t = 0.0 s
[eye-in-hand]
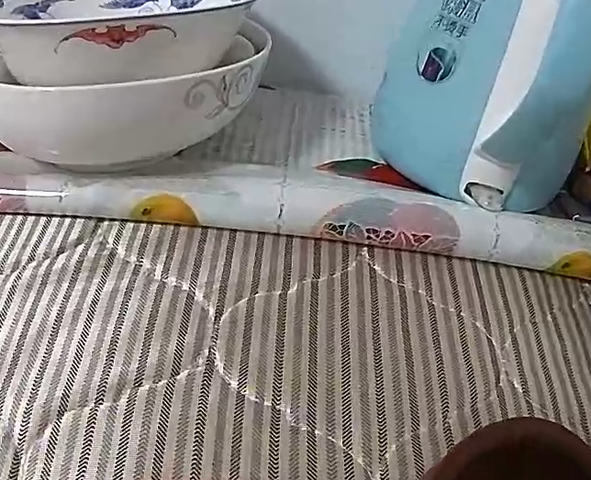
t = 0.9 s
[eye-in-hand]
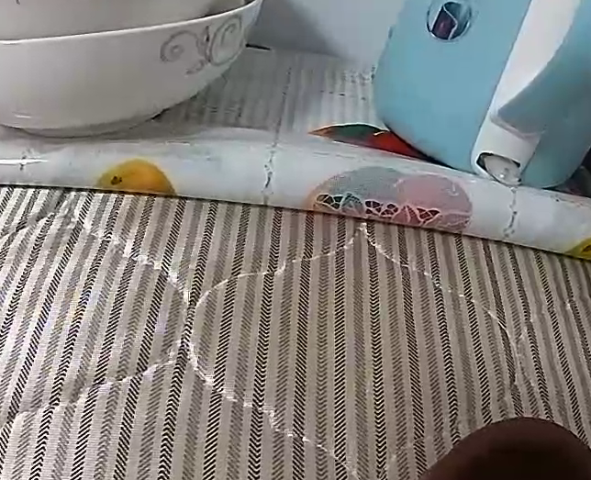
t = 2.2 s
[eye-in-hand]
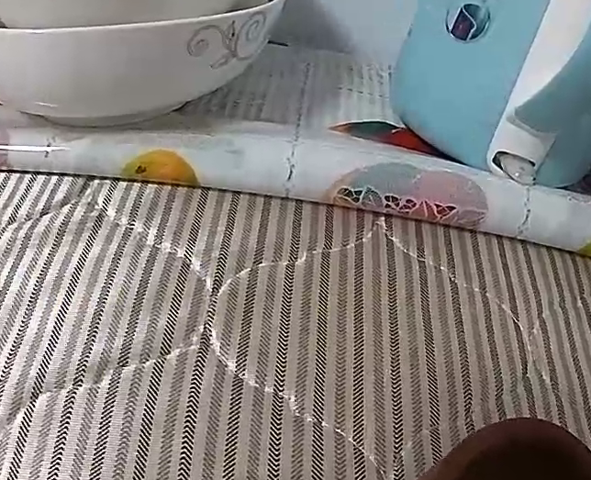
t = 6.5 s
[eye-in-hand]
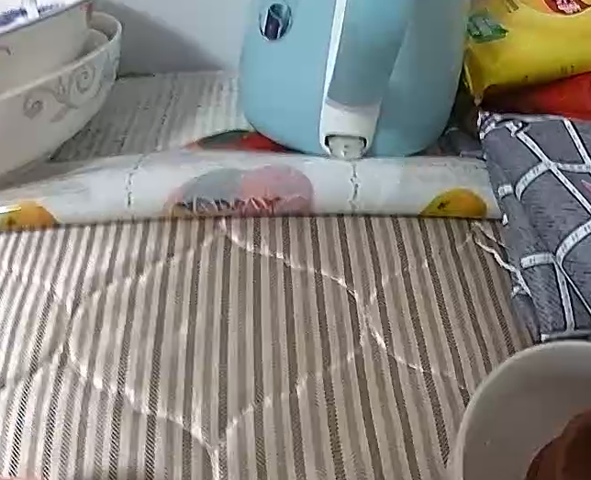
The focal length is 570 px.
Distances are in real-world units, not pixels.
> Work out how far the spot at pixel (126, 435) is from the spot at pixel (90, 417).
2.0 centimeters.
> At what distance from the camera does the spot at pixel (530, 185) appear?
27.0 centimeters.
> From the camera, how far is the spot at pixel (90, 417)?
22.8 centimeters.
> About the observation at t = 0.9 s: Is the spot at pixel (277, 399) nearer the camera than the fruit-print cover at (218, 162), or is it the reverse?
The spot at pixel (277, 399).
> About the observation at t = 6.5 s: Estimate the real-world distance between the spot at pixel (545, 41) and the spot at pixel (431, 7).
11.1 centimeters.
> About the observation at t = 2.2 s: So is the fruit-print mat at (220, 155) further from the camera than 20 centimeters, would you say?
Yes.
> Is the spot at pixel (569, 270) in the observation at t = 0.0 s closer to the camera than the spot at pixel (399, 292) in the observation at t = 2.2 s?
No.
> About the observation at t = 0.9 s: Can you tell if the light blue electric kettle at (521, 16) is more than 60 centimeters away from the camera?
No.
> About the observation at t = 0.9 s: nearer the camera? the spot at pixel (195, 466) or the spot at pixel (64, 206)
The spot at pixel (195, 466).
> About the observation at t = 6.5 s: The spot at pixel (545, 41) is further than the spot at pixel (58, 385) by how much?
11.4 centimeters.
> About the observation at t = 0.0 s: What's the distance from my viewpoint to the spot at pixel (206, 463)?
21.3 centimeters.
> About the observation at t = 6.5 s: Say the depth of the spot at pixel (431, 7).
29.7 centimeters.
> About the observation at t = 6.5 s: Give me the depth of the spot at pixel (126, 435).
22.3 centimeters.
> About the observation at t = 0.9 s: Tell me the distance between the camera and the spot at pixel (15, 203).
26.3 centimeters.
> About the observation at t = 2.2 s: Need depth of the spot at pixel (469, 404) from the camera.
21.8 centimeters.
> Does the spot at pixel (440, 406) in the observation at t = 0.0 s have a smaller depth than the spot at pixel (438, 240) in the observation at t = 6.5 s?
Yes.
